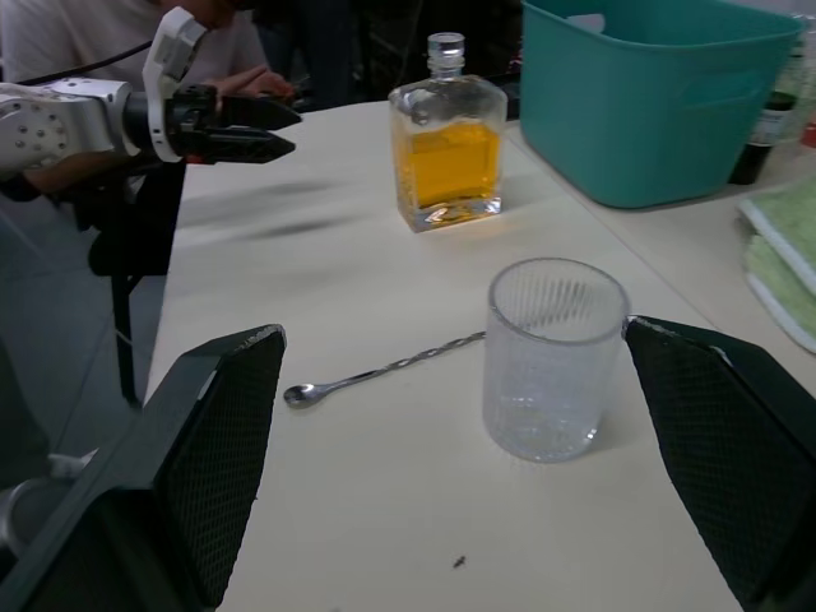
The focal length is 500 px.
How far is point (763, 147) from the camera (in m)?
0.480
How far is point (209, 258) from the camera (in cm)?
44.0
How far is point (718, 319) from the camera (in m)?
0.359
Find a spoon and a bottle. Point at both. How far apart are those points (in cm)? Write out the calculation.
Spoon: at (301, 395), depth ~ 31.4 cm
Bottle: at (449, 115), depth ~ 40.3 cm
Offset across the image ~ 23.1 cm
Depth offset = 40.3 - 31.4 = 8.9 cm
Distance = sqrt(offset across the image**2 + depth offset**2) = sqrt(23.1**2 + 8.9**2) = 24.8 cm
